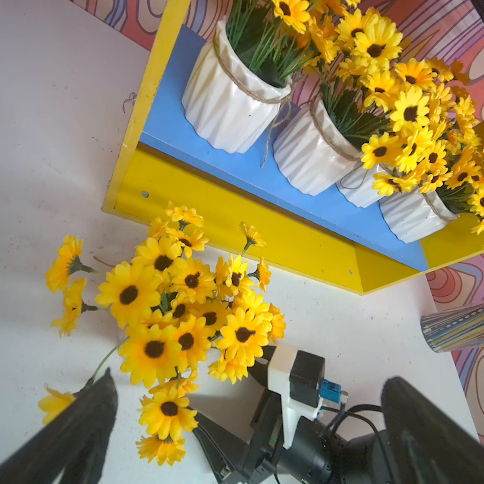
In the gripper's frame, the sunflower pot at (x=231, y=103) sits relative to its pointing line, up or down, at 0.079 metres up.
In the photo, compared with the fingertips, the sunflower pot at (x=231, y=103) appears higher.
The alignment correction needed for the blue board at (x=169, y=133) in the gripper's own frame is 0.073 metres left and 0.055 metres up.
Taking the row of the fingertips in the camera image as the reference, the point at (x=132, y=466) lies below it.
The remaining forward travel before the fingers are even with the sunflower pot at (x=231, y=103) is 0.203 metres.
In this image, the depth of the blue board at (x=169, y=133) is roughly 0.253 metres.
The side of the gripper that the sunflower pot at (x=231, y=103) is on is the left.
